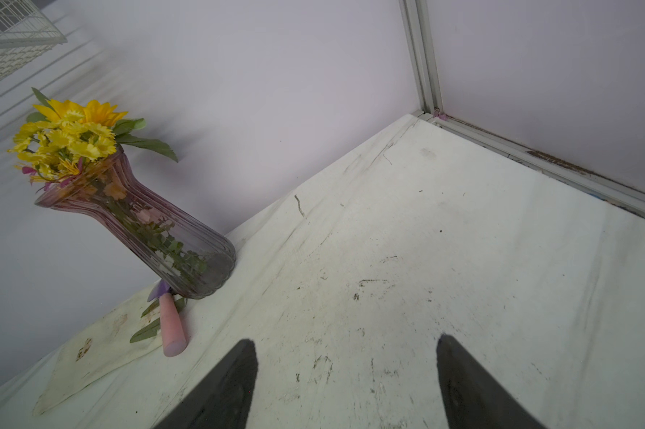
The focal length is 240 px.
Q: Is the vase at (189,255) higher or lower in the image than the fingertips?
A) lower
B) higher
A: B
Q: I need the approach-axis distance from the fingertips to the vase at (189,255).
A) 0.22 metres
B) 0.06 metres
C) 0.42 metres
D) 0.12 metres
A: A
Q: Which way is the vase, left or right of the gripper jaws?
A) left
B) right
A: A
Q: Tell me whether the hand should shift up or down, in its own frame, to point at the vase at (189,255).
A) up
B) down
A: B
